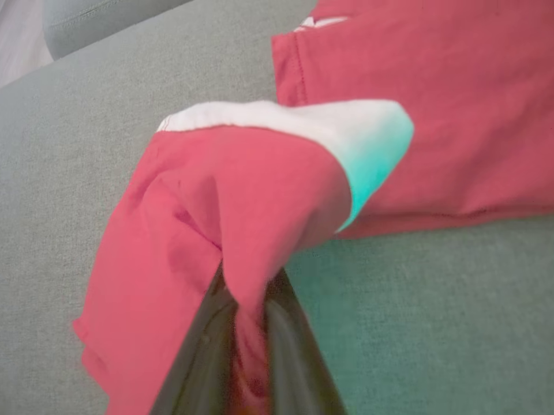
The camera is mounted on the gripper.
(1) Estimate the camera's range to the surface at (345, 256).
Solution: about 6.5 inches
(2) Estimate the camera's range to the surface at (409, 76).
Solution: about 6.9 inches
(3) Estimate the camera's range to the surface at (408, 174).
Solution: about 6.1 inches
(4) Estimate the camera's range to the surface at (34, 132).
Solution: about 10.4 inches
(5) Estimate the camera's range to the surface at (391, 346).
Solution: about 5.7 inches
(6) Estimate the camera's range to the surface at (386, 293).
Solution: about 6.1 inches
